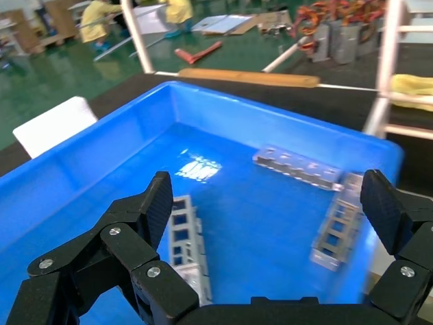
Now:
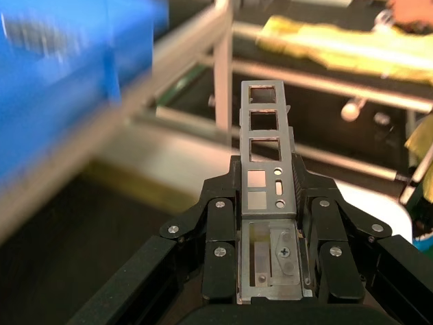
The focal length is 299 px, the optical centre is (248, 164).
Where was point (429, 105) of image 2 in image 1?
out of view
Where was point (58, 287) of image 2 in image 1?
out of view
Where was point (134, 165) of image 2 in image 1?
hidden
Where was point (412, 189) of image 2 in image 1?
out of view
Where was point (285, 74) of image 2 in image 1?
[419, 130]
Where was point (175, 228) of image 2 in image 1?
on the gripper
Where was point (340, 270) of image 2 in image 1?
on the gripper
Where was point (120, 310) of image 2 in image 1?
on the gripper
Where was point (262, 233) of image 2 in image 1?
out of view
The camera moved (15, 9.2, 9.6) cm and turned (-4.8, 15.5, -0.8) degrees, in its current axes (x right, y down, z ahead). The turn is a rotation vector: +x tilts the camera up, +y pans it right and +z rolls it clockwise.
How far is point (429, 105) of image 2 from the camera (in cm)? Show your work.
In image 1: out of view, so can't triangulate
Estimated depth ~ 80.3 cm
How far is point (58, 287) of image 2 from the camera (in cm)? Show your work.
In image 1: out of view, so can't triangulate
Estimated depth ~ 37.2 cm
